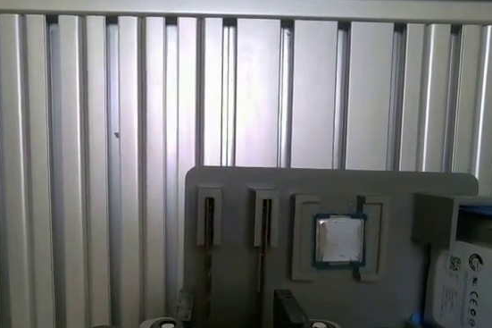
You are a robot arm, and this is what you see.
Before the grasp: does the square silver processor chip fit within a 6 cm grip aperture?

yes

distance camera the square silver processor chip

23.3 cm

